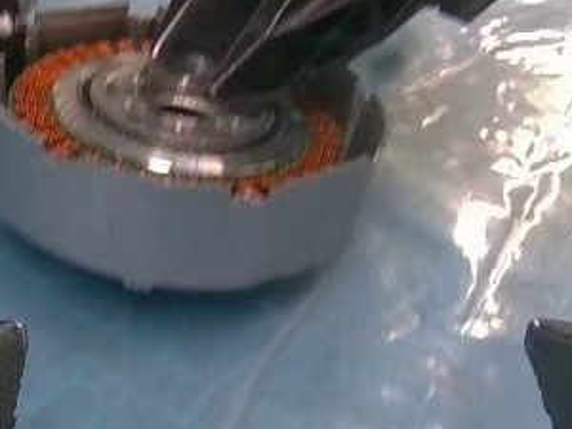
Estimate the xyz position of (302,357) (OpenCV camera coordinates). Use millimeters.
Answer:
(3, 31, 161)

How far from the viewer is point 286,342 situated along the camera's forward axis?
0.163 metres

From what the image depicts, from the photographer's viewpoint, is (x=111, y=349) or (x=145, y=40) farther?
(x=145, y=40)

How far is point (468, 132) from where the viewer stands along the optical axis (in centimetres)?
27.1

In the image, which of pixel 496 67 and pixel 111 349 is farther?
pixel 496 67

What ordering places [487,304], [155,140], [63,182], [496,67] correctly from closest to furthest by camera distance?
[63,182] → [155,140] → [487,304] → [496,67]

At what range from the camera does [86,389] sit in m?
0.137

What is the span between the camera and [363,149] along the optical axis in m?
0.171

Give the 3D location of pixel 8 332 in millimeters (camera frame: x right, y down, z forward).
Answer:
(-36, 15, 93)

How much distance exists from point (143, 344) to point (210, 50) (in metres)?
0.074

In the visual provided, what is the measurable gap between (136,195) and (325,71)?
2.87 inches

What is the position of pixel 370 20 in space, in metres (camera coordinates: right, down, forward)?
(0.018, -0.042, 0.172)

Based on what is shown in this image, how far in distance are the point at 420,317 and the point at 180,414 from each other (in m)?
0.069

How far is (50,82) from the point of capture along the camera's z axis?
0.171m

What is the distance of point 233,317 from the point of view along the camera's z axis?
16.4cm

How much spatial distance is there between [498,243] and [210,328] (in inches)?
3.79

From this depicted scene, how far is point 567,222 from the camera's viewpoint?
23.8cm

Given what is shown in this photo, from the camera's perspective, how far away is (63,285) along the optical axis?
158 millimetres

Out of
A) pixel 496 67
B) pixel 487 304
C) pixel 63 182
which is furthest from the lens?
pixel 496 67

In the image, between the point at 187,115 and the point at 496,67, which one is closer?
the point at 187,115

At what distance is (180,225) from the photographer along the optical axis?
13.8 centimetres

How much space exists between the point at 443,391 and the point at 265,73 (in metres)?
0.079

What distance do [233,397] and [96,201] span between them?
4.7 cm
